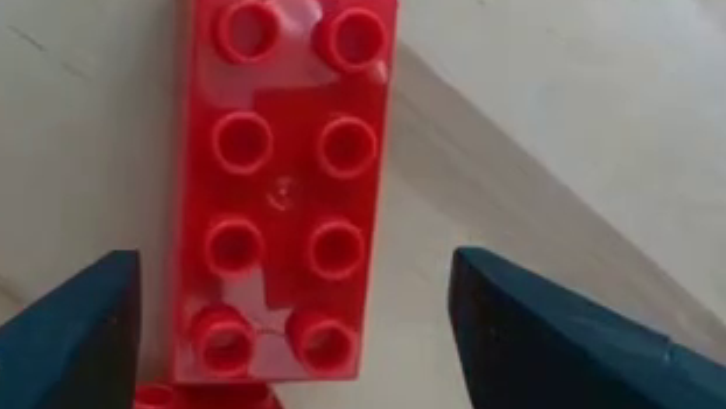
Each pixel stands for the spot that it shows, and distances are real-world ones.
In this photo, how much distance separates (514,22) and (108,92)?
0.08 meters

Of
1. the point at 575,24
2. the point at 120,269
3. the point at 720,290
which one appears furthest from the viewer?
the point at 720,290

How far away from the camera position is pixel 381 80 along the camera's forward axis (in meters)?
0.12

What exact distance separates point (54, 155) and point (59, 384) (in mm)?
67

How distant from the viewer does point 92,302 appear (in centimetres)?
8.3

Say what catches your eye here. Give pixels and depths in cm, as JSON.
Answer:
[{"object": "long red block", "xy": [283, 178], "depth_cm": 11.7}]

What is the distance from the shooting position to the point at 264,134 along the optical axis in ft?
0.37

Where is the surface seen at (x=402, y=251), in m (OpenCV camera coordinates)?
(0.007, 0.009, 0.149)

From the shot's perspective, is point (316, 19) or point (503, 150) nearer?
point (316, 19)

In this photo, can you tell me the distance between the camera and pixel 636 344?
83 mm

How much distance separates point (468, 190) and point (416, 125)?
1.7cm

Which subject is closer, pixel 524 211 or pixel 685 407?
pixel 685 407

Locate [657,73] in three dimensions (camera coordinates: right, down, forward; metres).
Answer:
(0.057, -0.026, 0.158)

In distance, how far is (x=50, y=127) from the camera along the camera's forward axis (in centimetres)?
12.3

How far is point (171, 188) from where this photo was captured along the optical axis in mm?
131

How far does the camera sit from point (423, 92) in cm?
14.3

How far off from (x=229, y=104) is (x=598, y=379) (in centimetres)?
6.2

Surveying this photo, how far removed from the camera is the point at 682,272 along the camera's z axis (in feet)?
0.56
